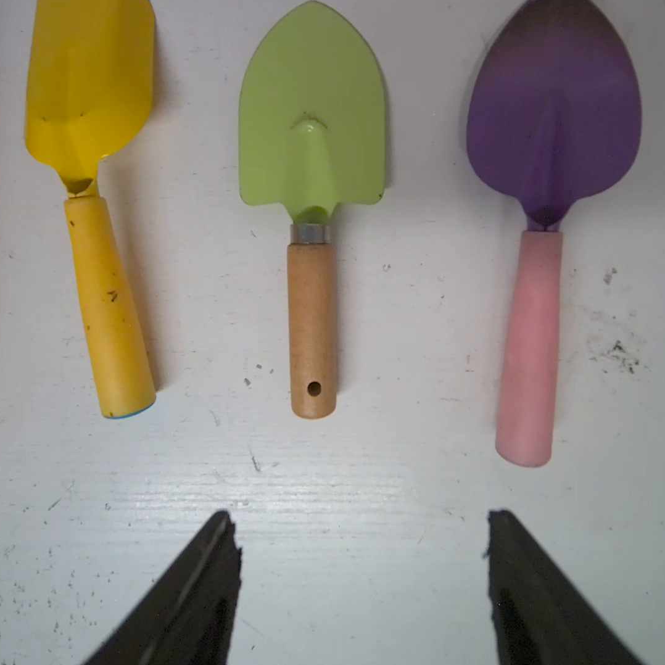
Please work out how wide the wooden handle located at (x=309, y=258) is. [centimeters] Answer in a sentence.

The estimated width of the wooden handle located at (x=309, y=258) is 2.2 centimeters.

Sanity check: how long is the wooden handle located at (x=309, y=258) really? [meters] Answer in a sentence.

Taking its longest dimension, the wooden handle located at (x=309, y=258) measures about 0.078 meters.

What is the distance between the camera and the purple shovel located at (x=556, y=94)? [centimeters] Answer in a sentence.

In this image, the depth of the purple shovel located at (x=556, y=94) is roughly 18.3 centimeters.

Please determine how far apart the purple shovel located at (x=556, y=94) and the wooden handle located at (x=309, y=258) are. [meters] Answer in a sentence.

The purple shovel located at (x=556, y=94) and the wooden handle located at (x=309, y=258) sit about 0.129 meters from each other.

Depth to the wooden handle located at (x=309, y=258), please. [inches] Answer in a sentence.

The wooden handle located at (x=309, y=258) has a depth from the camera of 7.5 inches.

